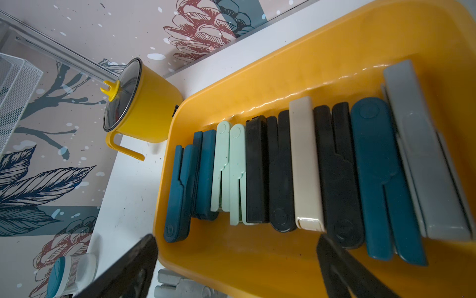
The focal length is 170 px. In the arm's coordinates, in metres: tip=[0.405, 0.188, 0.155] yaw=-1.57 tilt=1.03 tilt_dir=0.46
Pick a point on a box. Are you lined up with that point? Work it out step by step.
Box: pixel (283, 64)
Where the gripper would land if lowered vertically: (306, 234)
Gap right in the image ≈ 0.018 m, ignoring height (the point only appears left of the landing spot because of the viewpoint)
Gap up in the image ≈ 0.183 m
Image right, in the arm's axes = (cos(yaw), sin(yaw)) = (cos(-1.57), sin(-1.57)) = (0.001, -1.000)
Image up, in the arm's axes = (-sin(yaw), cos(yaw)) = (1.000, 0.001)
Move = gap right · image right + gap up · image up = 0.018 · (0.001, -1.000) + 0.183 · (1.000, 0.001) = (0.183, -0.018) m
Target = tip + move = (0.405, 0.188) + (0.183, -0.018) = (0.588, 0.170) m
Length of the move = √(0.183² + (-0.018)²) = 0.184 m
Lined up (within 0.02 m)? 0.184 ≥ 0.02, so no
